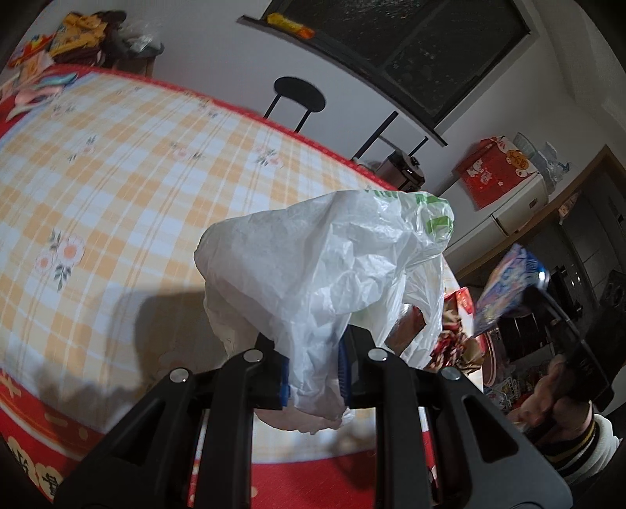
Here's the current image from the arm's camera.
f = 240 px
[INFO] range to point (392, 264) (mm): 103
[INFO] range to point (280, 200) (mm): 383
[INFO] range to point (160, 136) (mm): 310
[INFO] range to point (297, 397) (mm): 79
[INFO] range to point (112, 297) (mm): 170
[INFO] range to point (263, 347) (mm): 82
